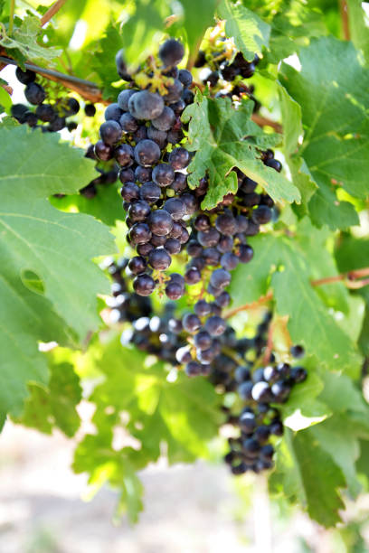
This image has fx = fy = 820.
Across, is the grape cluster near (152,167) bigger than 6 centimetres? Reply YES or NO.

NO

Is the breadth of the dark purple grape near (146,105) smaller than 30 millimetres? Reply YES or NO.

YES

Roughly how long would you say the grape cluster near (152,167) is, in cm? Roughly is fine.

12 centimetres

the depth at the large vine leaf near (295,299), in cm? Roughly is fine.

51 centimetres

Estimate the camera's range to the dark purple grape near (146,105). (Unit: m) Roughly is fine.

0.38 metres

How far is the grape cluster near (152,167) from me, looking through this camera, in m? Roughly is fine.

0.41 metres

